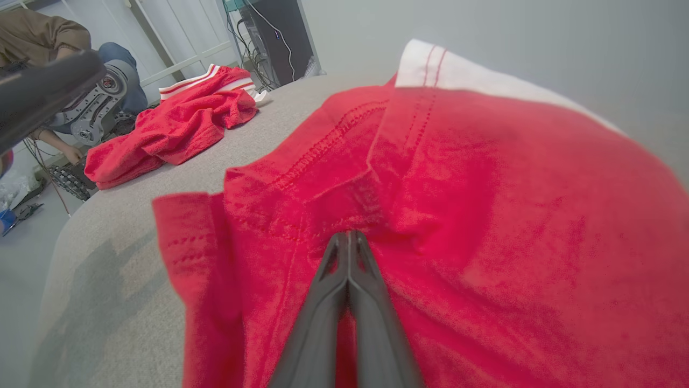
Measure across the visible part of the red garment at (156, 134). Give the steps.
True size ≈ 24.9 cm
Endpoints: (86, 175), (250, 81)
Apparent size = √((250 − 86)² + (175 − 81)²) = 189 px
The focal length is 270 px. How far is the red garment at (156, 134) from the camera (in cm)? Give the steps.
Depth = focal length × true size / apparent size = 270 × 24.9 / 189 = 35.6 cm
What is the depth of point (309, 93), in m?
0.38
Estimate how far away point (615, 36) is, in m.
0.35
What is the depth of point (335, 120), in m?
0.11
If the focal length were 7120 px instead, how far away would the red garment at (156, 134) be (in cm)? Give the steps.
Depth = focal length × true size / apparent size = 7120 × 24.9 / 189 = 938.0 cm
